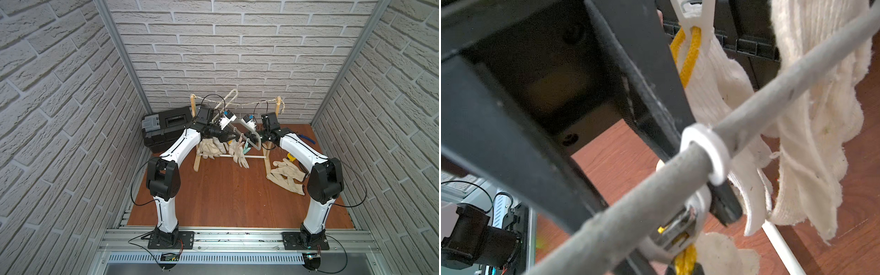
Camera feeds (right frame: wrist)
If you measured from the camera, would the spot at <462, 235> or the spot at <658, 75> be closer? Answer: The spot at <658, 75>.
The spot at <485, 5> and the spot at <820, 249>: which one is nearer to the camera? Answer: The spot at <485, 5>.
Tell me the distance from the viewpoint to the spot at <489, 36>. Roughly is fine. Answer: 7 cm.
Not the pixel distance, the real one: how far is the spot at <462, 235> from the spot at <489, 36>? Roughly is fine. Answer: 52 cm.
